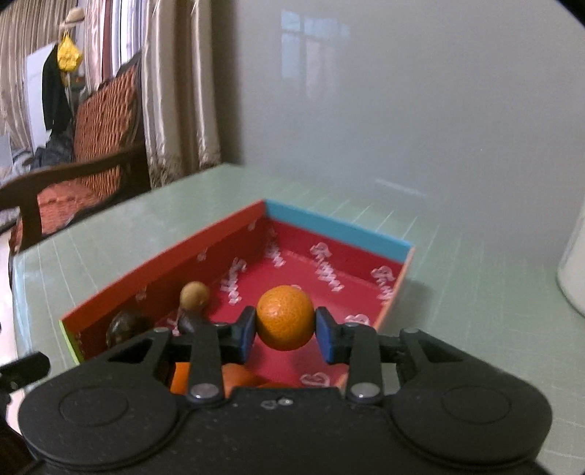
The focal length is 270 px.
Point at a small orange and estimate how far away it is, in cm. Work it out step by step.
Location: (285, 314)
Edges: (285, 285), (285, 350)
Size in pixels = 350 - 285 = 65 px
Physical size ≈ 3.2 cm
Depth = focal length · physical size / size in pixels = 270 · 3.2 / 65 = 13.3 cm
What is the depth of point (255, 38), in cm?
47.6
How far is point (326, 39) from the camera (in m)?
0.387
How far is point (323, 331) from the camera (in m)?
0.110
